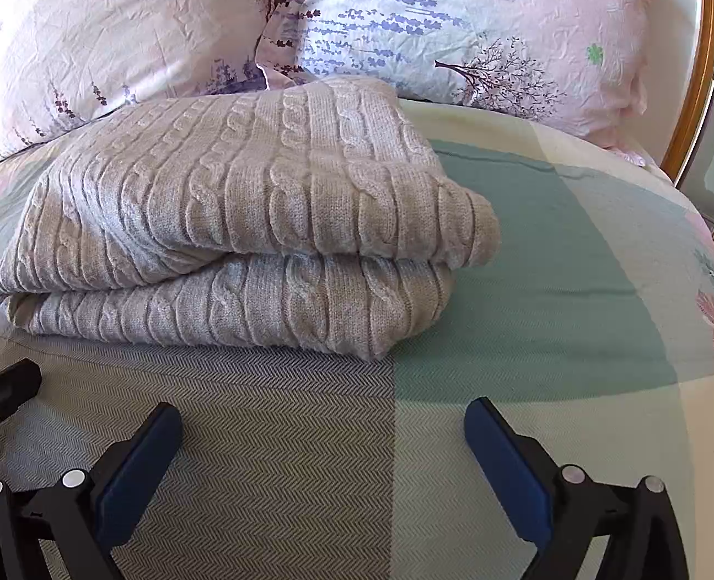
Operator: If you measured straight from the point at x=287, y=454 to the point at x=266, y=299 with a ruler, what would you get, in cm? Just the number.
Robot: 5.4
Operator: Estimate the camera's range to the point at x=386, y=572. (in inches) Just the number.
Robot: 3.1
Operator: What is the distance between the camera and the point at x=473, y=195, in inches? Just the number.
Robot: 4.6
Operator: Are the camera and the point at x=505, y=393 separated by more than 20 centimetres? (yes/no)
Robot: no
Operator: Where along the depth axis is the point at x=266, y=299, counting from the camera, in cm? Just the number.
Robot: 11.7
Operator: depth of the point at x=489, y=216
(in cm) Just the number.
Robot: 11.5
